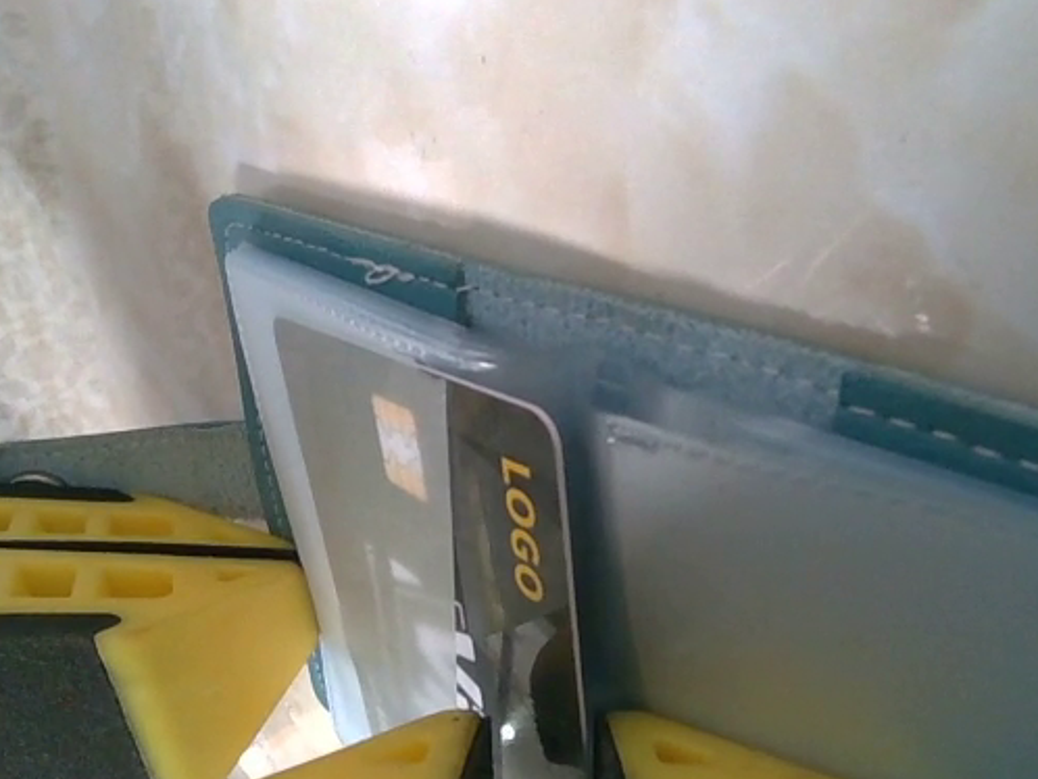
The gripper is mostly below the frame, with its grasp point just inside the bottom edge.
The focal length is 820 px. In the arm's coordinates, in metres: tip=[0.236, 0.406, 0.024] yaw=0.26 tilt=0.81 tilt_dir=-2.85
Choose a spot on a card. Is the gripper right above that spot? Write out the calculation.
Card: pixel (522, 536)
Spot straight below the gripper: (554, 742)
Offset right in the picture ≈ -0.004 m
Offset up in the picture ≈ 0.026 m
Picture right, in the arm's axes = (cos(yaw), sin(yaw)) = (cos(0.26), sin(0.26)) = (0.966, 0.257)
Picture up, in the arm's axes = (-sin(yaw), cos(yaw)) = (-0.257, 0.966)
Move = offset right × picture right + offset up × picture up = -0.004 × (0.966, 0.257) + 0.026 × (-0.257, 0.966) = (-0.011, 0.024) m
Goal = tip + move = (0.236, 0.406) + (-0.011, 0.024) = (0.225, 0.430) m
Length of the move = √((-0.011)² + 0.024²) = 0.026 m
Lined up (within 0.02 m)? 0.026 ≥ 0.02, so no
